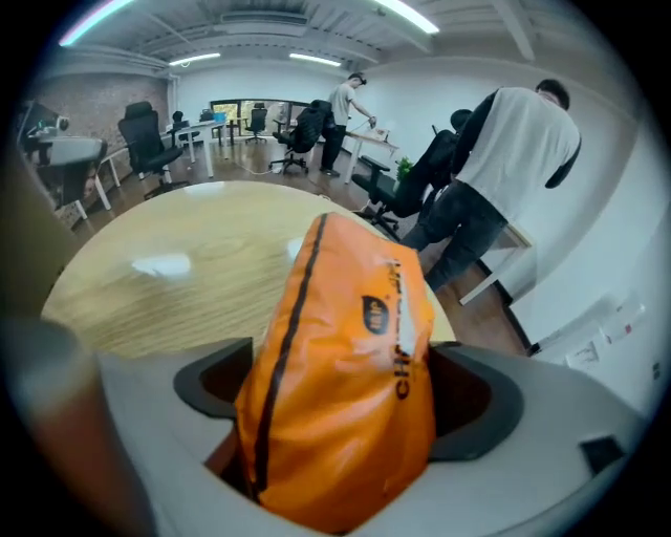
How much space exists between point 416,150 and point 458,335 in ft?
9.11

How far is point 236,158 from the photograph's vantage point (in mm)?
2360

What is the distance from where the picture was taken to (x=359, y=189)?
2.25 m

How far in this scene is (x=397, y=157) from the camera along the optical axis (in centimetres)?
258.6

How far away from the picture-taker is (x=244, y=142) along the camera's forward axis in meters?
3.40

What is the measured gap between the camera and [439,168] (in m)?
0.80

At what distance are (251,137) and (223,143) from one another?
34.19 inches

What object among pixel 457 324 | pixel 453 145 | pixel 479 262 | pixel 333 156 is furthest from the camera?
pixel 333 156

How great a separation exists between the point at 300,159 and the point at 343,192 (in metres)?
1.00

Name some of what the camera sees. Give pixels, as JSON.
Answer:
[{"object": "orange packet", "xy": [341, 389]}]

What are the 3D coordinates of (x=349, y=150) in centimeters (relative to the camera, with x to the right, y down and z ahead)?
(44.5, -328.1, 399.1)

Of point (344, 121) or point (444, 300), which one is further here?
point (344, 121)

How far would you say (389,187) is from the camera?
3.859 ft

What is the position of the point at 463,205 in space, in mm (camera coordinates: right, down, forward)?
(642, -296, 633)

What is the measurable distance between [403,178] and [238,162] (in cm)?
277.8

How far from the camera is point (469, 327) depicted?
1035 mm

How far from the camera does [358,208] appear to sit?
181.5cm

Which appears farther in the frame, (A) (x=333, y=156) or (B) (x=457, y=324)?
(A) (x=333, y=156)
